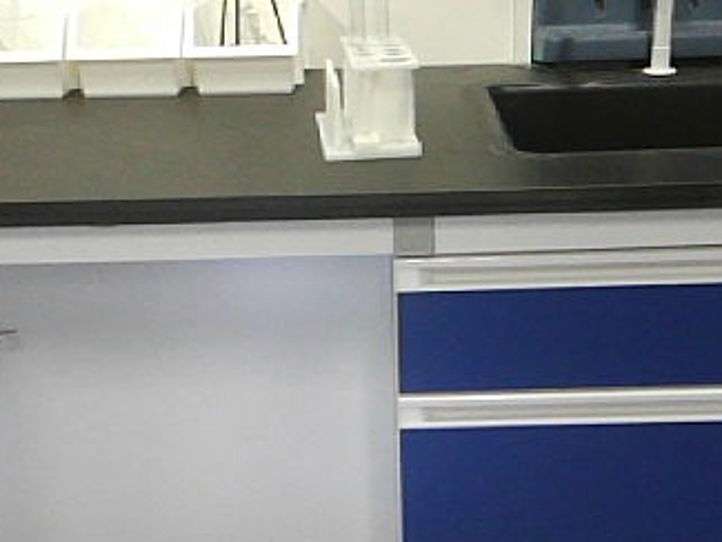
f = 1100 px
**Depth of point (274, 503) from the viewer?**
around 1.52 m

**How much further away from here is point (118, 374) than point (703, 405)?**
around 0.38 m

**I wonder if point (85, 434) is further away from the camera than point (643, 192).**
yep

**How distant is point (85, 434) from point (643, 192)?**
around 0.85 m

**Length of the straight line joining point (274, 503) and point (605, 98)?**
around 0.72 m

